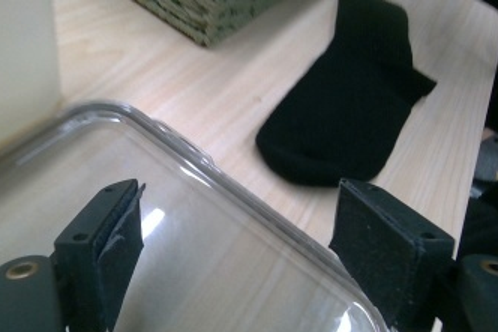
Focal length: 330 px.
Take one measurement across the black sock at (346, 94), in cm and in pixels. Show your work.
True size ≈ 7.7 cm
Endpoints: (308, 71), (400, 128)
Apparent size = √((400 - 308)² + (128 - 71)²) = 108 px
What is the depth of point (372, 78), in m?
0.25
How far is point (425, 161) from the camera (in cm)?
22.4
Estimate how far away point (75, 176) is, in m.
0.16
